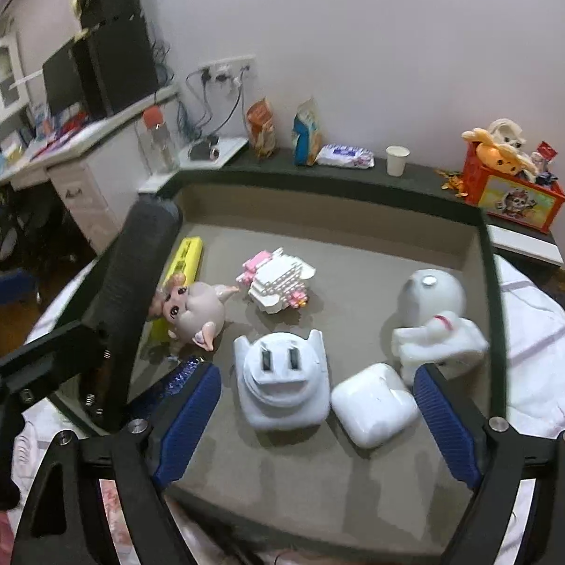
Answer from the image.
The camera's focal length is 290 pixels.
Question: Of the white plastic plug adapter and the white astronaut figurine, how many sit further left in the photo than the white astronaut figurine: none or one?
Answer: one

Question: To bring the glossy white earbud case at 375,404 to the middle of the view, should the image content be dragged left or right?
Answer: left

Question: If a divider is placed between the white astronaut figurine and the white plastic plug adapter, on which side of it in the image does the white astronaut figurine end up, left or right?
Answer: right

